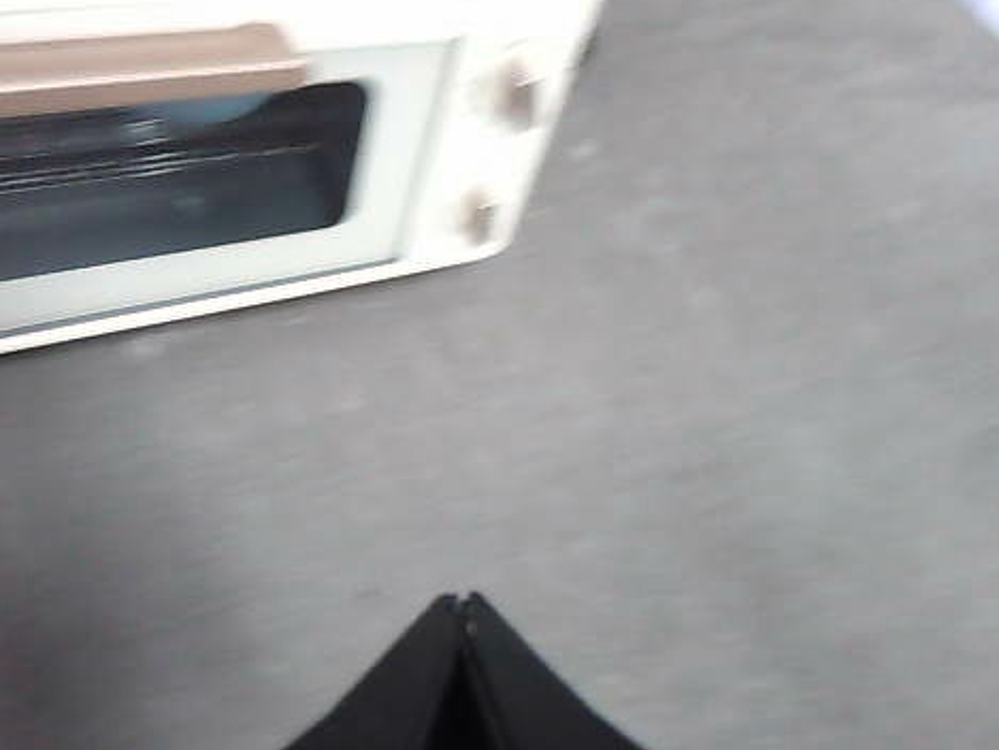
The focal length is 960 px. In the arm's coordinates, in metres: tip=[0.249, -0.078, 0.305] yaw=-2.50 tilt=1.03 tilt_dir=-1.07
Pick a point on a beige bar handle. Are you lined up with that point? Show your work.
Beige bar handle: pixel (24, 77)
Where the gripper would land if lowered straight down: below the picture
Error right in the picture: about -0.122 m
Error up in the picture: about 0.227 m
Picture right, in the arm's axes = (cos(yaw), sin(yaw)) = (cos(-2.50), sin(-2.50)) = (-0.801, -0.598)
Picture up, in the arm's axes = (-sin(yaw), cos(yaw)) = (0.598, -0.801)
Move = error right * picture right + error up * picture up = -0.122 * (-0.801, -0.598) + 0.227 * (0.598, -0.801) = (0.233, -0.109) m
Target = tip + move = (0.249, -0.078) + (0.233, -0.109) = (0.482, -0.187) m
Length of the move = sqrt(0.233^2 + (-0.109)^2) = 0.257 m
Lined up (within 0.02 m)? 0.257 >= 0.02, so no
